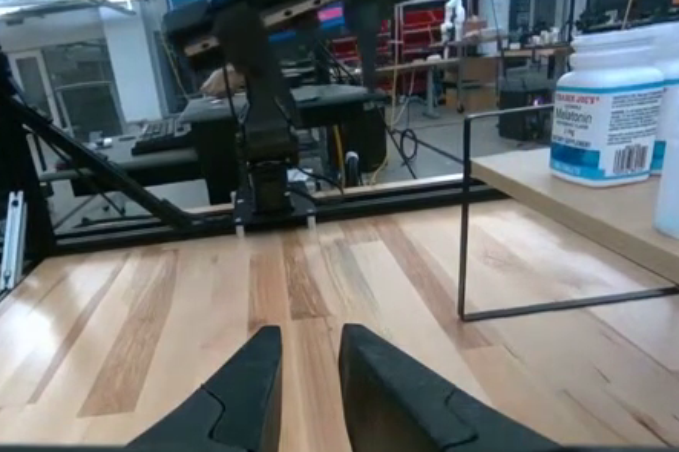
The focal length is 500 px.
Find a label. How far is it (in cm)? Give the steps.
Pixel: (604, 120)
Opposite edges: (606, 89), (606, 180)
Size in pixels = 180 - 89 = 91 px
Actual size ≈ 5.0 cm
Distance = focal length * actual size / size in pixels = 500 * 5.0 / 91 = 27.5 cm
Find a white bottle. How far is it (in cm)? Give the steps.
Pixel: (612, 89)
Opposite edges: (601, 185), (614, 32)
Size in pixels = sqrt((614 - 601)^2 + (185 - 32)^2) = 154 px
Actual size ≈ 8.4 cm
Distance = focal length * actual size / size in pixels = 500 * 8.4 / 154 = 27.3 cm
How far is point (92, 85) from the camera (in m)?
3.742
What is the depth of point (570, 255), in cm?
54.0
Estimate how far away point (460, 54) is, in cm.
366.7
